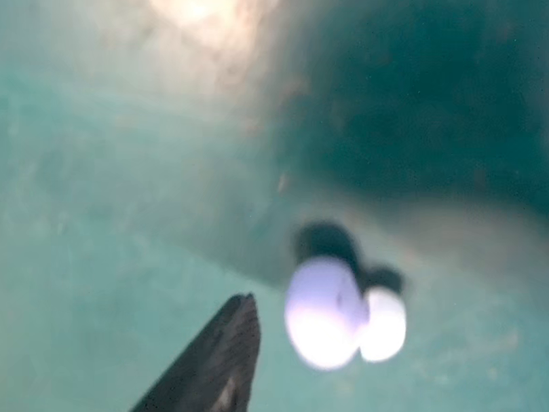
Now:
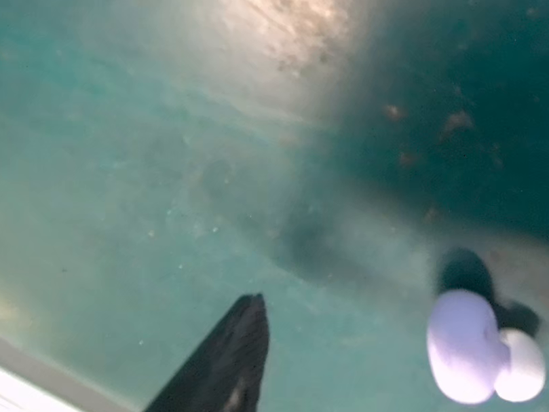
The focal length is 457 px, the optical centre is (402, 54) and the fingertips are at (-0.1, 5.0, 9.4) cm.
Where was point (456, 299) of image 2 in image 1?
[314, 267]
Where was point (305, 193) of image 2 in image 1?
[152, 177]
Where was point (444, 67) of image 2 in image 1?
[274, 32]
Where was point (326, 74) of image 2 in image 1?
[154, 48]
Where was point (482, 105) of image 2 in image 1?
[316, 69]
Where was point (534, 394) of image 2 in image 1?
[397, 349]
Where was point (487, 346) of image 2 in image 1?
[344, 308]
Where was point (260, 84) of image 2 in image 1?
[85, 64]
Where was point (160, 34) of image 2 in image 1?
out of view
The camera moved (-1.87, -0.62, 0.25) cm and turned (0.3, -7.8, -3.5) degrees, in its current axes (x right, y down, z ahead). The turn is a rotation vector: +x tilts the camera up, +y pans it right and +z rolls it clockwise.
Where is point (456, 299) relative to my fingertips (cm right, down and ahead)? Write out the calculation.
Same point in image 1: (314, 267)
Lens distortion: small
With the camera's turn undone = (314, 267) rotated by (-0.3, 7.8, 3.5) degrees = (364, 262)
Disparity in x = 364 − 456 = -92 px
Pixels from centre = 364 − 402 = -38 px
Depth = (focal length × move right − pixels from centre × move ahead) / disparity = (457 × (-1.87) − (-38) × 0.25) / (-92) = (-854.59 − (-9.5)) / (-92) = -845.09 / (-92) = 9.2 cm
Right of the camera ≈ 1.1 cm
Down from the camera ≈ 4.6 cm
Offset = (right, down, depth) − fingertips = (1.1, 4.6, 9.2) − (-0.1, 5.0, 9.4) = (1.2, -0.4, -0.2) cm
If I closed now, would that point be between the fingertips? yes
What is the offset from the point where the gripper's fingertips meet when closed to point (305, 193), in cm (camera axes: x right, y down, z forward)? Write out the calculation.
Same point in image 1: (152, 177)
Lens distortion: small
With the camera's turn undone = (152, 177) rotated by (-0.3, 7.8, 3.5) degrees = (221, 159)
Disparity in x = 221 − 305 = -84 px
Pixels from centre = 221 − 402 = -181 px
Depth = (focal length × move right − pixels from centre × move ahead) / disparity = (457 × (-1.87) − (-181) × 0.25) / (-84) = (-854.59 − (-45.25)) / (-84) = -809.34 / (-84) = 9.6 cm
Right of the camera = (x − centre x) × depth / focal length = (305 − 402) × 9.6 / 457 = -2.0 cm
Down from the camera = (y − centre y) × depth / focal length = (193 − 54) × 9.6 / 457 = 2.9 cm
Offset = (right, down, depth) − fingertips = (-2.0, 2.9, 9.6) − (-0.1, 5.0, 9.4) = (-1.9, -2.1, 0.2) cm
If I closed now, would that point be between the fingertips? no
